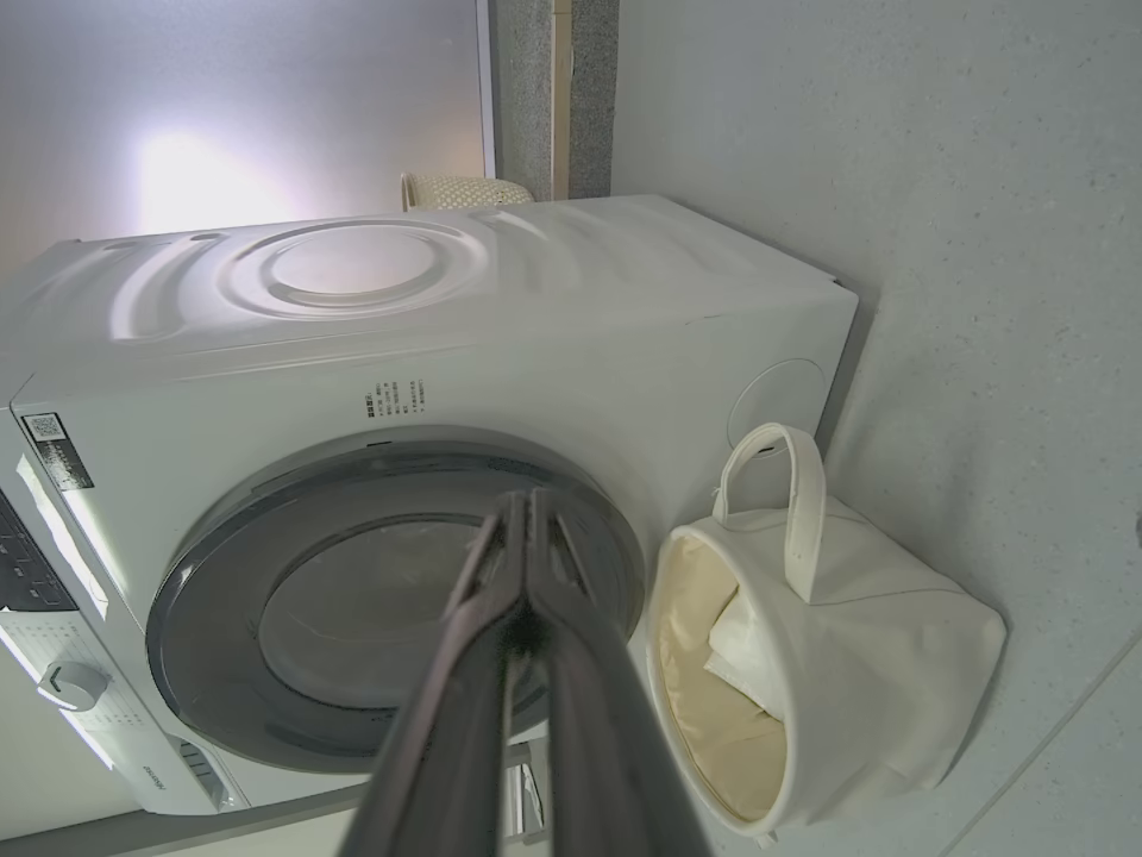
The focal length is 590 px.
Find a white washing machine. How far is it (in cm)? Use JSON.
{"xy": [196, 448], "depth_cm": 45.0}
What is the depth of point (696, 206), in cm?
86.1
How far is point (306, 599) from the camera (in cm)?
58.3
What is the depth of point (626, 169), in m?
1.059
